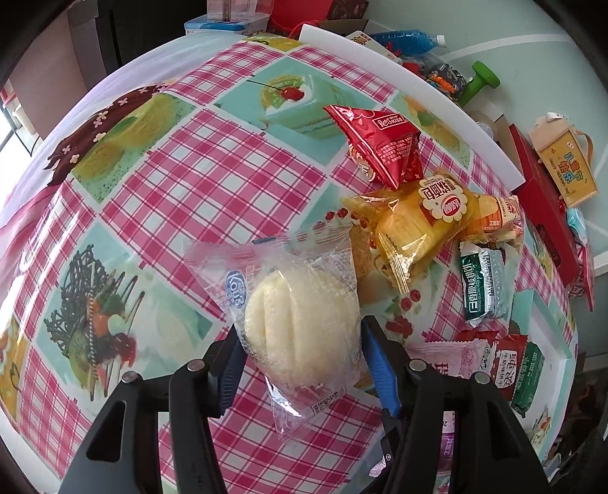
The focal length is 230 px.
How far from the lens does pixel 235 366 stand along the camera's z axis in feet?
0.282

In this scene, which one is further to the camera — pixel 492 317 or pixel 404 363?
pixel 492 317

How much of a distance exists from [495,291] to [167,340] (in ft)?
0.805

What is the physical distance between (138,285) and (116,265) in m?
0.024

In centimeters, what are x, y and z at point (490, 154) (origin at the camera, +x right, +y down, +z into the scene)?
(27.4, -15.7, 23.3)

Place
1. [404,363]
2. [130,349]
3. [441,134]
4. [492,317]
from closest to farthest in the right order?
1. [404,363]
2. [130,349]
3. [492,317]
4. [441,134]

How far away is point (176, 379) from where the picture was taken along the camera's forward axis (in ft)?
0.213

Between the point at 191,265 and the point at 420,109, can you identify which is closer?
the point at 191,265

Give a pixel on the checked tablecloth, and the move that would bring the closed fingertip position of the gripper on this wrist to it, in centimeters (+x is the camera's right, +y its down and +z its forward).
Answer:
(213,160), offset (-6.4, -10.8, 1.8)

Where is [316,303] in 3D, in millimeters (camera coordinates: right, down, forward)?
(6, 18, 96)

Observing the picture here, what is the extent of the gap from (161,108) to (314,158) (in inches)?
6.00

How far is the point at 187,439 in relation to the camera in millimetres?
42

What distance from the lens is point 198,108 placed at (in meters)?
0.157

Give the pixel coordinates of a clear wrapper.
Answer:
(300,315)

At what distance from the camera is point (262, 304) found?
96 millimetres

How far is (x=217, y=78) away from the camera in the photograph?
0.550 feet

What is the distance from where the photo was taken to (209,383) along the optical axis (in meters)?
0.069

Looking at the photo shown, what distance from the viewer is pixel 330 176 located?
0.547 feet

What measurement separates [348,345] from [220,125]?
0.597 ft
